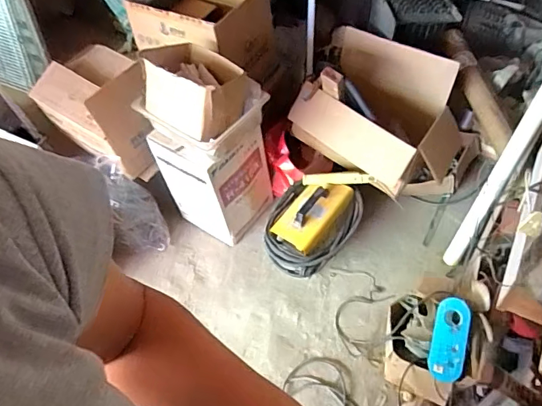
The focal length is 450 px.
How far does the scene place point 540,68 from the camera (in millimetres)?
1502

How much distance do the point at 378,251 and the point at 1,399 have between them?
1455mm

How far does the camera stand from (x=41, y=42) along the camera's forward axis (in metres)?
2.021

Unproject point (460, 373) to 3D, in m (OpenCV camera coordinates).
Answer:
(0.440, 0.394, 1.018)

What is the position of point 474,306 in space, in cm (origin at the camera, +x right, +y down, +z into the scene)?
(51.0, 26.0, 109.0)

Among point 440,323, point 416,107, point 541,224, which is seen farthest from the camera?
point 416,107

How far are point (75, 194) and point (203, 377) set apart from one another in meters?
0.182

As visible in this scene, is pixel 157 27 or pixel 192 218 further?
pixel 192 218

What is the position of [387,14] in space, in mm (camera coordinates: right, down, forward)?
(439, -714, 1620)

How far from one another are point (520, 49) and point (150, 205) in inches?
64.39

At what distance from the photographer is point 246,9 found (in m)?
1.402

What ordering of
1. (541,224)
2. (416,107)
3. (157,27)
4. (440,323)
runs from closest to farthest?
(541,224), (440,323), (157,27), (416,107)

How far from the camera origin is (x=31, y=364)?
203 millimetres

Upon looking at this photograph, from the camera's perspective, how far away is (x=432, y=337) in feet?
3.470

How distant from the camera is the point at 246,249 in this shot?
1.597 metres

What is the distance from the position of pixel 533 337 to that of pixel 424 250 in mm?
484

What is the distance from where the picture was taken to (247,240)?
1610 millimetres

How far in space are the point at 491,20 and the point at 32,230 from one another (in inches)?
77.48

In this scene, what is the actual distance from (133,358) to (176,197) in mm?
1201

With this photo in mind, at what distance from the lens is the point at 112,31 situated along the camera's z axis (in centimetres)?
243.3

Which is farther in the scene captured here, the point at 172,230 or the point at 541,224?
the point at 172,230

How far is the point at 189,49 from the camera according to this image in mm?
1230

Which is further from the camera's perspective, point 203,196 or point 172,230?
point 172,230
